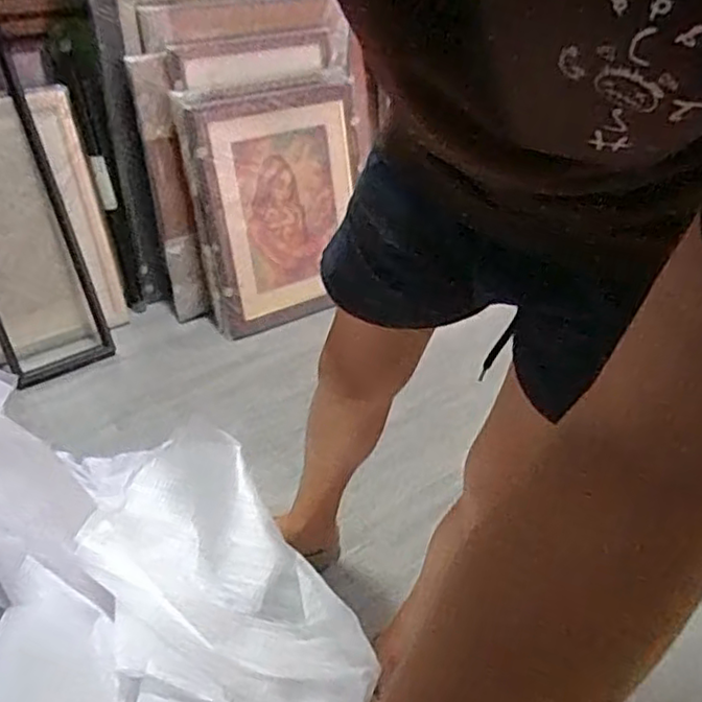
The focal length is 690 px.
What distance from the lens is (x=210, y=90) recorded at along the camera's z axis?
56.58 inches

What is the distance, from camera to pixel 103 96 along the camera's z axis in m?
1.457

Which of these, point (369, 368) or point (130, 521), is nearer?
point (369, 368)

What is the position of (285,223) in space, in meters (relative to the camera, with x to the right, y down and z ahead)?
(-0.151, -0.295, 1.585)

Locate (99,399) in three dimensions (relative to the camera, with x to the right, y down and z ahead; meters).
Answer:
(-0.514, 0.099, 1.408)

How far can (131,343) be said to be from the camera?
1.544m

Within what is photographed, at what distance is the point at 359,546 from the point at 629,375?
961 millimetres

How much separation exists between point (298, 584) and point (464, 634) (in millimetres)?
776

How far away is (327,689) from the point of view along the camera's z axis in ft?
2.932

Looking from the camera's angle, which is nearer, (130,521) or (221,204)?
(130,521)

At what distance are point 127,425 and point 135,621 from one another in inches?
22.16

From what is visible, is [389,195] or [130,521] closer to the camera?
[389,195]

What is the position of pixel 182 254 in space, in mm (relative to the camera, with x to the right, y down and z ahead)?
(-379, -217, 1546)

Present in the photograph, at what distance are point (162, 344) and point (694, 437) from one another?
1427 millimetres

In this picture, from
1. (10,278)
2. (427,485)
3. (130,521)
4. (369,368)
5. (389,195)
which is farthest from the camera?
(10,278)

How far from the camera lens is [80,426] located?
1.337 m

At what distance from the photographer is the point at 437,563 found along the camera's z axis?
2.705ft

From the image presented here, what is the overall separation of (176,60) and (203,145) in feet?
0.603

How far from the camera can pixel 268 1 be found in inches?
59.83

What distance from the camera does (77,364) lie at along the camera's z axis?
1486 millimetres

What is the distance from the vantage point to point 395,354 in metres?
0.783

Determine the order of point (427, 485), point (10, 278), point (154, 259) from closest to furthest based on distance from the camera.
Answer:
point (427, 485), point (10, 278), point (154, 259)

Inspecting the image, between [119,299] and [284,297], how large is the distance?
376mm
